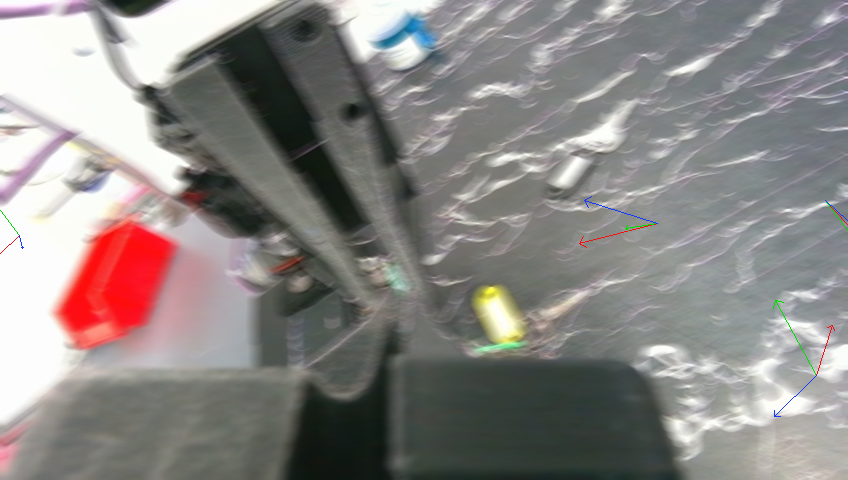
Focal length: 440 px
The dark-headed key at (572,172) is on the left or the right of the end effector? right
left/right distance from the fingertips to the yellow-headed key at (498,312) 62 millimeters right
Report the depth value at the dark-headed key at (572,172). 343 millimeters
